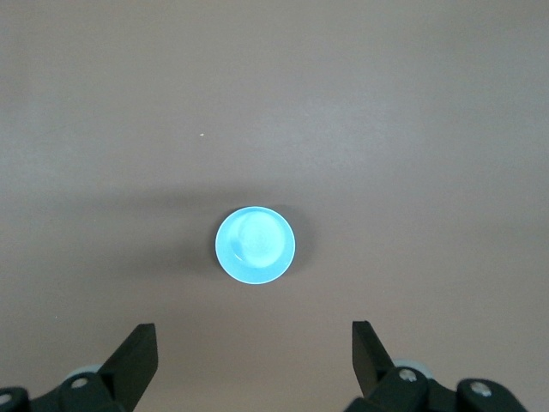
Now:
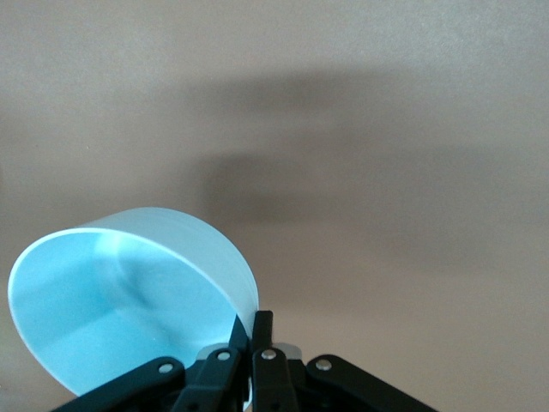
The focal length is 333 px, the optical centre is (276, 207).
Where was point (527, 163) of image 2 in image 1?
[356, 221]
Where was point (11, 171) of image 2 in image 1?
[19, 238]
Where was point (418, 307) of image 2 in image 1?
[316, 312]
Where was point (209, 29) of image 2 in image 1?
[192, 152]
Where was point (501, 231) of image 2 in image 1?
[351, 258]
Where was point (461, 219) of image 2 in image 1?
[331, 253]
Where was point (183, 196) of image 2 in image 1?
[164, 250]
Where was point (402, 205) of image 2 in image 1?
[300, 247]
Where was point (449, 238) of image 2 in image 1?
[327, 264]
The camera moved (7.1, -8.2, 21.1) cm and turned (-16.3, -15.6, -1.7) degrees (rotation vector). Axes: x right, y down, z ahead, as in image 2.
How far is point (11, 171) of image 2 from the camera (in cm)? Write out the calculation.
Same point in image 1: (19, 238)
Lens distortion: small
With the camera's turn undone = (19, 238) rotated by (16.3, 15.6, 1.7) degrees = (139, 139)
Disparity in x = 139 - 11 = 128 px
Pixels from centre = 139 - 276 = -137 px
Depth = (focal length * move right - pixels from centre * move ahead) / disparity = (333 * 7.1 - (-137) * 21.1) / 128 = (2364.3 - (-2890.7)) / 128 = 5255 / 128 = 41.1 cm
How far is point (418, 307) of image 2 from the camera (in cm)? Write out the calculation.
Same point in image 1: (316, 312)
Lens distortion: small
With the camera's turn undone = (316, 312) rotated by (16.3, 15.6, 1.7) degrees = (408, 220)
Disparity in y = 220 - 307 = -87 px
Pixels from centre = 220 - 207 = 13 px
Depth = (focal length * move down - pixels from centre * move ahead) / disparity = (333 * (-8.2) - 13 * 21.1) / (-87) = (-2730.6 - 274.3) / (-87) = -3004.9 / (-87) = 34.5 cm
